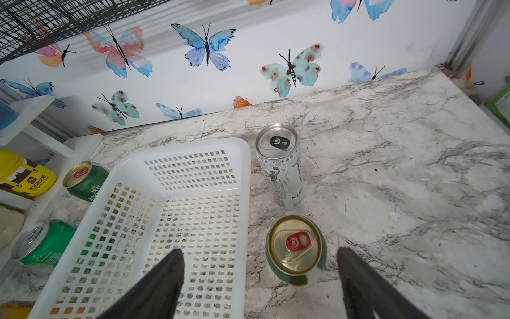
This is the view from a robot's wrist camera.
Tell me how wide the silver can located at [277, 142] is. 4.8 centimetres
the depth at the silver can located at [277, 142]? 21.9 centimetres
From the camera, how far is the gold-topped green can located at [296, 248]? 17.8 centimetres
What's the depth to the dark green can located at [84, 180]? 31.5 centimetres
Camera-to-white basket located at [172, 200] range? 38.0 centimetres
